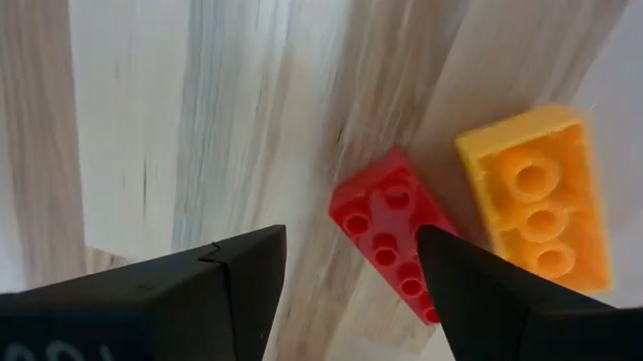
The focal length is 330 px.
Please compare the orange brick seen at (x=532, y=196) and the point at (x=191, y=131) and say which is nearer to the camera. Pretty sure it's the orange brick seen at (x=532, y=196).
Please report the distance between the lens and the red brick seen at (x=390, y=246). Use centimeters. 11.1 cm or so.
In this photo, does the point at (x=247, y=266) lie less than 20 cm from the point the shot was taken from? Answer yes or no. yes
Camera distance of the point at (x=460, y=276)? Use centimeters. Around 7.9 cm.
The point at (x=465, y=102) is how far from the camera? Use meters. Depth: 0.108 m.
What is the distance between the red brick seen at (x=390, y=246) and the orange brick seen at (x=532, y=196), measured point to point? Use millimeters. The distance is about 45 mm.
